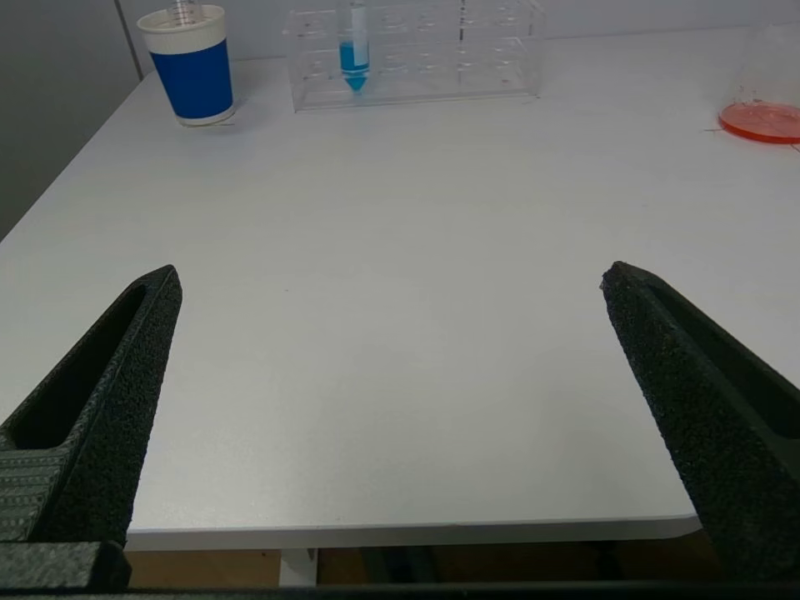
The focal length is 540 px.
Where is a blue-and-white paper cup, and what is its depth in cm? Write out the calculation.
Position in the image: (189, 47)
Edge pixels: (157, 70), (228, 62)
Span in pixels = √((228 − 157)² + (70 − 62)²) = 71 px
Actual span ≈ 6.4 cm
Distance from the camera = focal length × actual span / span in pixels = 540 × 6.4 / 71 = 48.7 cm
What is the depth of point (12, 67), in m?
0.74
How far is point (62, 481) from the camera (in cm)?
7.1
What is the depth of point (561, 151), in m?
0.43
